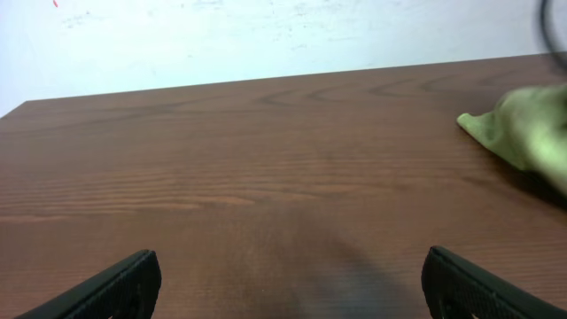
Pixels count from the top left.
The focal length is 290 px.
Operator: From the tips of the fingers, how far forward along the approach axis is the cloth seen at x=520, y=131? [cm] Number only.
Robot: 21
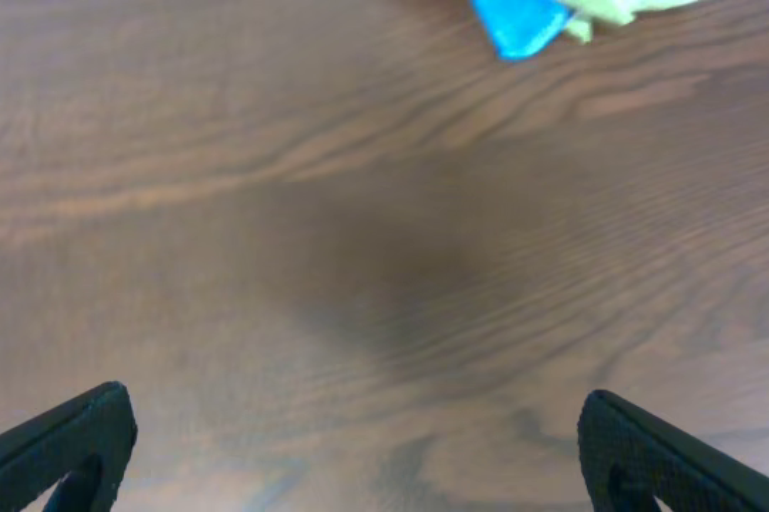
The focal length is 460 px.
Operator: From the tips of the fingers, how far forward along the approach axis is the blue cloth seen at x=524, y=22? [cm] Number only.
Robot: 33
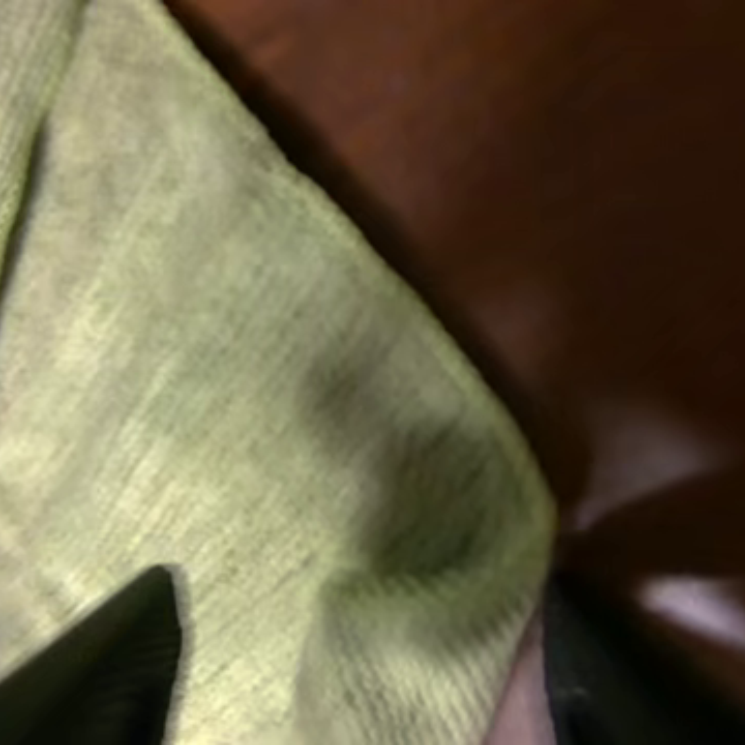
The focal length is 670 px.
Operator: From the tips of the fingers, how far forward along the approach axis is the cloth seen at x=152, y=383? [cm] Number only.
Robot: 5
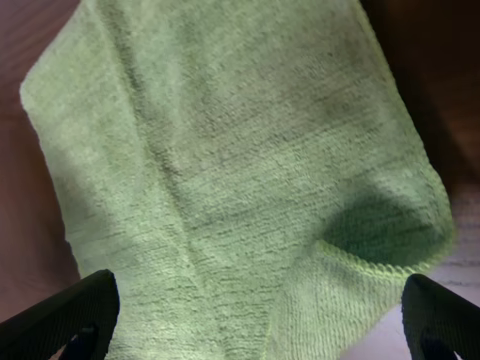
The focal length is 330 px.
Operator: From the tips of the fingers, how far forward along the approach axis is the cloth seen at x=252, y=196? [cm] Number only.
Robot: 8
